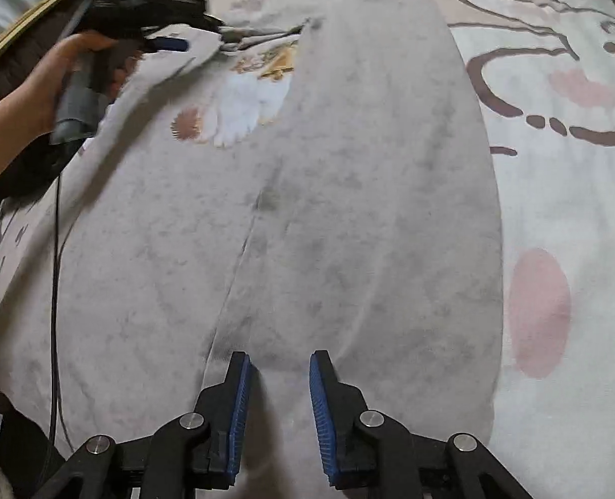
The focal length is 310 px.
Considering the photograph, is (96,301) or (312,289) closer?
(312,289)

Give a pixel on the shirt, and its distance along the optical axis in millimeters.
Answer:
(328, 199), 132 millimeters

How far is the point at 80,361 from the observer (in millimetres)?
142

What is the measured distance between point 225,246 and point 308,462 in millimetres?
101

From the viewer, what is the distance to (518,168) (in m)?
0.109

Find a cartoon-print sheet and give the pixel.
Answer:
(580, 148)

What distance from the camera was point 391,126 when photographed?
0.142 meters

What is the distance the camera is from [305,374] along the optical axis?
0.106 m

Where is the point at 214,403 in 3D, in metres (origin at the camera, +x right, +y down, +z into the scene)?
(-0.026, 0.044, 0.078)

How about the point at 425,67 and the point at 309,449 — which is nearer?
the point at 309,449

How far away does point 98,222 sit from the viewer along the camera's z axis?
20.4cm

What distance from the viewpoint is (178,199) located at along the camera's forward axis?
175 millimetres

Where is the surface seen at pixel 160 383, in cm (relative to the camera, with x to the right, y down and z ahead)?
(-6.6, 6.0, 12.0)

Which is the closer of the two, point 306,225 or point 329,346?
point 329,346

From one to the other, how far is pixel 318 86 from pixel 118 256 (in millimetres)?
166

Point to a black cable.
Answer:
(54, 289)

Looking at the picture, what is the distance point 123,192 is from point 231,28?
8.60 inches

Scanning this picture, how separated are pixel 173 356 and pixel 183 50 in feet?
1.168

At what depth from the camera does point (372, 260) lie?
0.367ft

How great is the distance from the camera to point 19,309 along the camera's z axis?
0.640ft
